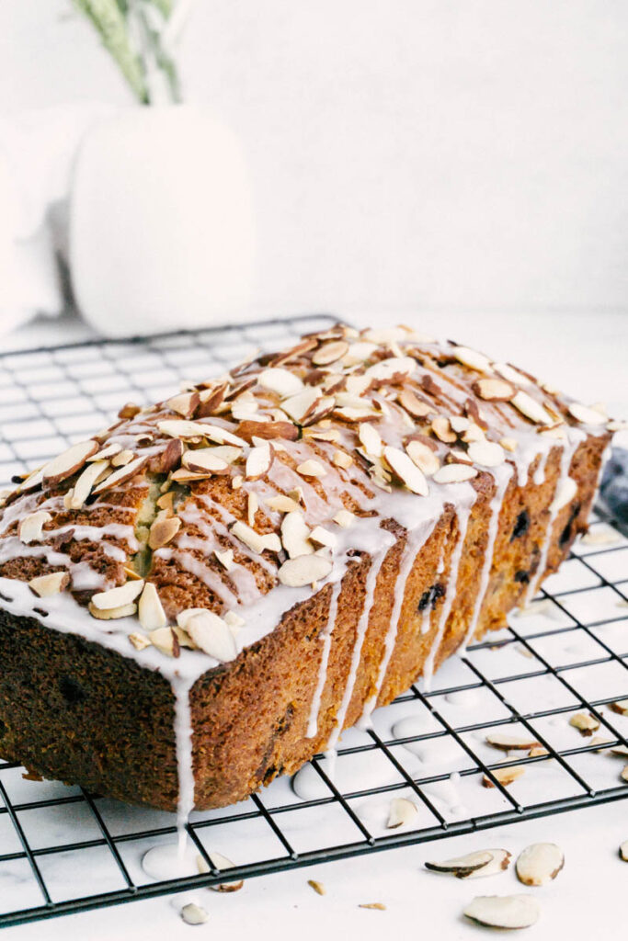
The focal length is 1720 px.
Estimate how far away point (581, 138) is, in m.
1.077
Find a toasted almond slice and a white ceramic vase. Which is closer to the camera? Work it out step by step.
Toasted almond slice: at (504, 911), depth ≈ 54.3 cm
White ceramic vase: at (160, 222), depth ≈ 94.9 cm
Depths: 54.3 < 94.9
Answer: toasted almond slice
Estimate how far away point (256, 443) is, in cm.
61.4
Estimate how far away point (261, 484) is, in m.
0.598
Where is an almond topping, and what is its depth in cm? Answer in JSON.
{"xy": [69, 462], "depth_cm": 60.9}
